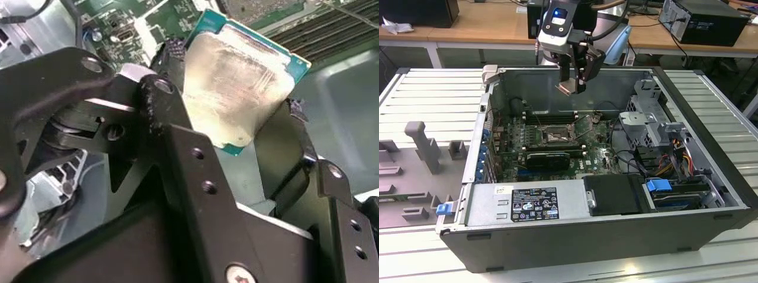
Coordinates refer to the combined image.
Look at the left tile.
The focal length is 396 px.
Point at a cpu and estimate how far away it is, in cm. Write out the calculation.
Location: (239, 81)
Opposite edges: (184, 59), (273, 110)
Span in pixels = √((273 − 184)² + (110 − 59)²) = 103 px
True span ≈ 4.0 cm
Distance from the camera = focal length × true span / span in pixels = 396 × 4.0 / 103 = 15.4 cm
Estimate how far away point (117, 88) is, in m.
0.112
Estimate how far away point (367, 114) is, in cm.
27.9
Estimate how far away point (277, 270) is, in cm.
7.7
